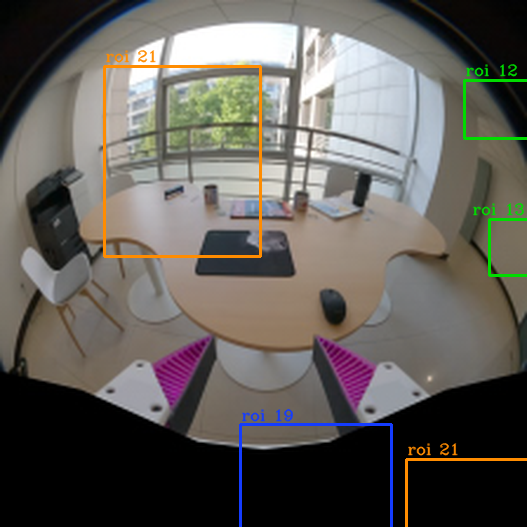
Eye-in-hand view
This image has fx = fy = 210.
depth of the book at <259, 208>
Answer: The distance between the camera and the book at <259, 208> comes out to 93.5 centimetres.
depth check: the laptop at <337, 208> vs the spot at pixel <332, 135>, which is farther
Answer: Of the pair the laptop at <337, 208> and the spot at pixel <332, 135>, the one farther out is the spot at pixel <332, 135>.
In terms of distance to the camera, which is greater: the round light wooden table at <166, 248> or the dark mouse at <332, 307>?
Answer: Given the round light wooden table at <166, 248> and the dark mouse at <332, 307>, the farther one from the lens is the round light wooden table.
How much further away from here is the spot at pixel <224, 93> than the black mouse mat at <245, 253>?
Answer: The range offset of the spot at pixel <224, 93> beyond the black mouse mat at <245, 253> is 91.6 centimetres.
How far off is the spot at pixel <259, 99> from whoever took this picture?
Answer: In camera coordinates, the spot at pixel <259, 99> has a depth of 165.0 centimetres.
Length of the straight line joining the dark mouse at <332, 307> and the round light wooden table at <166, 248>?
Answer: The round light wooden table at <166, 248> lies at a distance from the dark mouse at <332, 307> of about 57.0 centimetres.
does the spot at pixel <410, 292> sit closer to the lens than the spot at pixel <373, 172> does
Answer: yep
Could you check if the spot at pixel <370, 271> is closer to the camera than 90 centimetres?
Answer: yep
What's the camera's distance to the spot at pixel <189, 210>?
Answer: From the lens, the spot at pixel <189, 210> is about 90.3 centimetres away.
